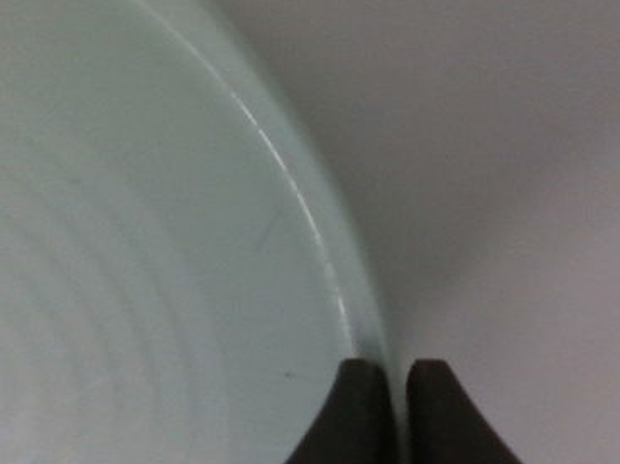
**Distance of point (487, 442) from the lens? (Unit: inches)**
3.5

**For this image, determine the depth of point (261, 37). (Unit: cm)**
11.8

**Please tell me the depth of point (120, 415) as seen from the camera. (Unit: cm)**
13.8

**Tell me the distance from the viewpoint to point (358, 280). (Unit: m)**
0.127

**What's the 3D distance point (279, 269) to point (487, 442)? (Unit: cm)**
4.8

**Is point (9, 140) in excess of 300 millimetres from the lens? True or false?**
false

